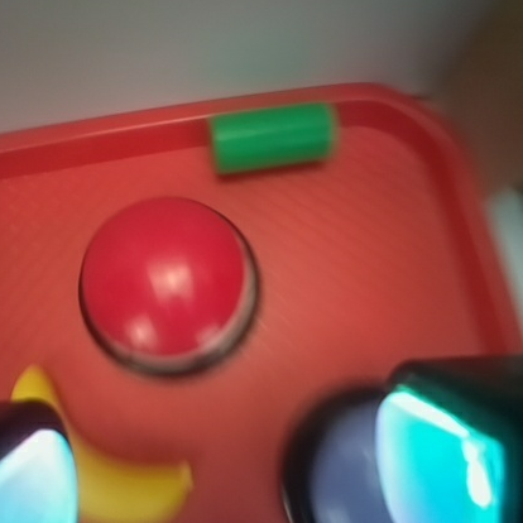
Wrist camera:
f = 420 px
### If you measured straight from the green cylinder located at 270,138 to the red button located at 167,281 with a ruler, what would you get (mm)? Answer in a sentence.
As the crow flies, the green cylinder located at 270,138 to the red button located at 167,281 is 88 mm.

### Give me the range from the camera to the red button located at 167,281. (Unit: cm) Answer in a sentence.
Seen from the camera, the red button located at 167,281 lies at a depth of 17.4 cm.

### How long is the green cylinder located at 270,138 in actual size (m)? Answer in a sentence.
The physical length of the green cylinder located at 270,138 comes to roughly 0.061 m.

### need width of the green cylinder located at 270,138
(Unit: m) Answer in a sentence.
Edge to edge, the green cylinder located at 270,138 spans 0.029 m.

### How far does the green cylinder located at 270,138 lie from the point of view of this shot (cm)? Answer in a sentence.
Seen from the camera, the green cylinder located at 270,138 lies at a depth of 20.3 cm.

